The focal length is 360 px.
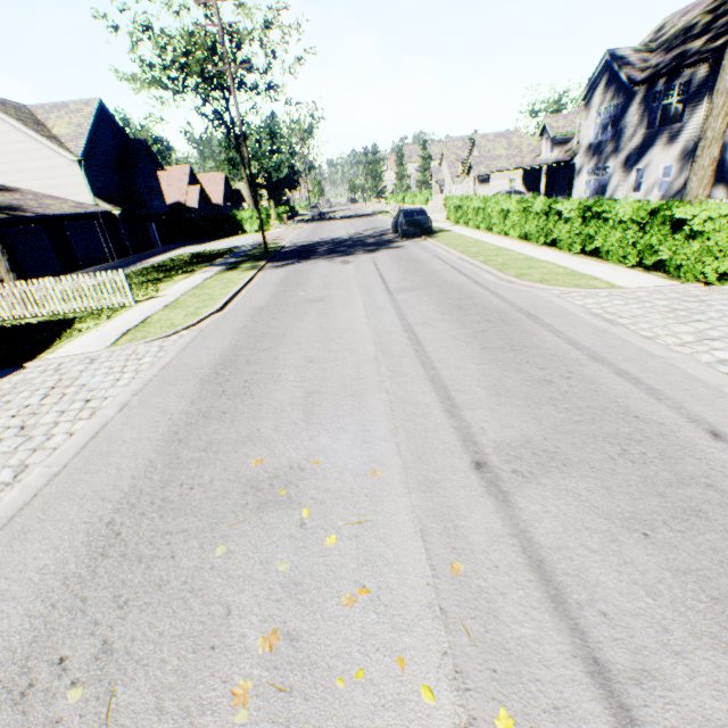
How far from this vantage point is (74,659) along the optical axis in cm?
265

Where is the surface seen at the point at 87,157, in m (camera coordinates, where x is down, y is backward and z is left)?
(-14.88, -26.23, 19.96)

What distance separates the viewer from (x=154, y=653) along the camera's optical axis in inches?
104

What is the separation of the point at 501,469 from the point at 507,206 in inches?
683

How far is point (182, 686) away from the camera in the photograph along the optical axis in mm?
2432

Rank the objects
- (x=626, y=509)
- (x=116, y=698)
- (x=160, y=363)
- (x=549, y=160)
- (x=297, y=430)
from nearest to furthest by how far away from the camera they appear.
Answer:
(x=116, y=698) < (x=626, y=509) < (x=297, y=430) < (x=160, y=363) < (x=549, y=160)

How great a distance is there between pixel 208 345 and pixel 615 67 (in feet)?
95.9

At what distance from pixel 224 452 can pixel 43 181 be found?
107 feet

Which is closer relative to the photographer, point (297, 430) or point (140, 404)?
point (297, 430)

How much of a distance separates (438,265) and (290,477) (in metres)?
11.8

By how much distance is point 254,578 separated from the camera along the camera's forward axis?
3.09 metres

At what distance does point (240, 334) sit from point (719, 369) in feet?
29.4

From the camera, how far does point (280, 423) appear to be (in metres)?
5.19

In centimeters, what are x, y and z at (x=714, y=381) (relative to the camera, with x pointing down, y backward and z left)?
(24, -502, -484)

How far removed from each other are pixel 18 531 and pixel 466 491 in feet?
15.4

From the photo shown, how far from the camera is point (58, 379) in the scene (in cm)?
739

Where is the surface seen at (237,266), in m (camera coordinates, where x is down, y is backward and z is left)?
(-4.91, -18.38, 6.40)

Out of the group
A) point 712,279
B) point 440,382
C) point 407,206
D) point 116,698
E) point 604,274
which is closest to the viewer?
point 116,698

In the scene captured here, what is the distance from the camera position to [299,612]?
279 cm

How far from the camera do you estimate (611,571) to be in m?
2.83

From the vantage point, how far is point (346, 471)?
164 inches

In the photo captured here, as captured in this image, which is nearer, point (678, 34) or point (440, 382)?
point (440, 382)
